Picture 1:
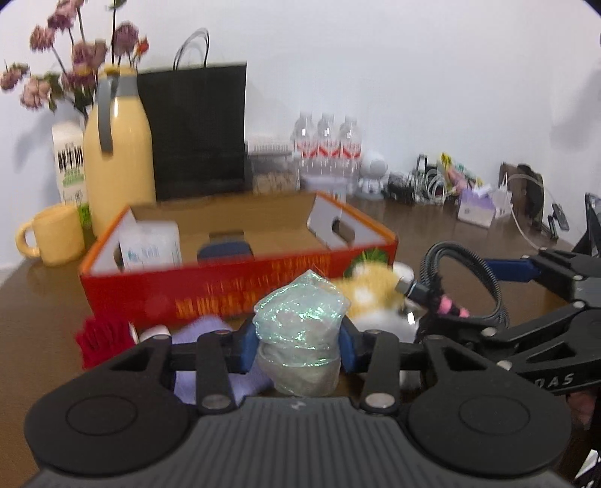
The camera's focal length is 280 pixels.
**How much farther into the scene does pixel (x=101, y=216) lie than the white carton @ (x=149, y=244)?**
The depth of pixel (x=101, y=216) minus the depth of the white carton @ (x=149, y=244) comes out to 157 millimetres.

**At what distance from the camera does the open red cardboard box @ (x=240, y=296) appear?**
The scene depth at the open red cardboard box @ (x=240, y=296) is 255 millimetres.

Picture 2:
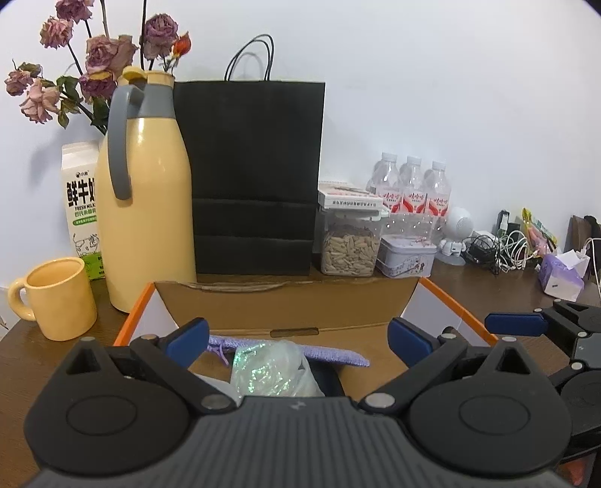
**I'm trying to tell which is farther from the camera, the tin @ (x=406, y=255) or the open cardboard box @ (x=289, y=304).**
Between the tin @ (x=406, y=255) and the open cardboard box @ (x=289, y=304), the greater distance from the camera belongs to the tin.

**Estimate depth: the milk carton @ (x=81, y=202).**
The depth of the milk carton @ (x=81, y=202) is 338 millimetres.

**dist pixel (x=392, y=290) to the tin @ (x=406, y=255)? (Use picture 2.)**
The segment joining pixel (x=392, y=290) and the tin @ (x=406, y=255) has a length of 175 millimetres.

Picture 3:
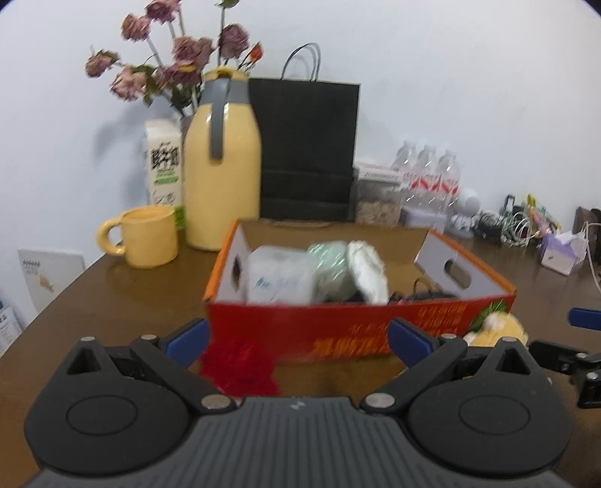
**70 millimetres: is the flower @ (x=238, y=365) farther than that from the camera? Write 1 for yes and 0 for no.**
1

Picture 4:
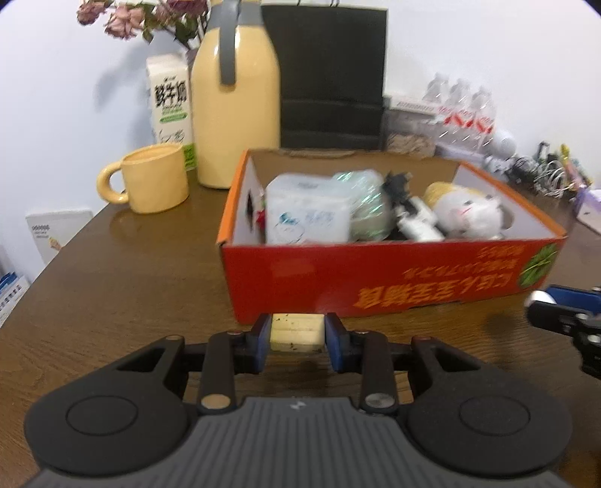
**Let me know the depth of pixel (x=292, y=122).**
The estimated depth of pixel (x=292, y=122) from the camera is 487 millimetres.

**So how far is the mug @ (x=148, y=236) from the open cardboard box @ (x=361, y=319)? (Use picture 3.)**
From the mug @ (x=148, y=236) to the open cardboard box @ (x=361, y=319) it is 323 millimetres.

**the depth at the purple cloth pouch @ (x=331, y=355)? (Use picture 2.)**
The purple cloth pouch @ (x=331, y=355) sits 208 millimetres from the camera.

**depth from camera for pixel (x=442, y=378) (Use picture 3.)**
The scene depth at pixel (x=442, y=378) is 71 millimetres.

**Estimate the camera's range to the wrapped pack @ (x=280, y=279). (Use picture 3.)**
The z-distance from the camera to the wrapped pack @ (x=280, y=279) is 251 millimetres.

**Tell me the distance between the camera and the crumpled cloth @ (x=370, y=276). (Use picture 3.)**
Along the camera's viewing axis, the crumpled cloth @ (x=370, y=276) is 269 millimetres out.

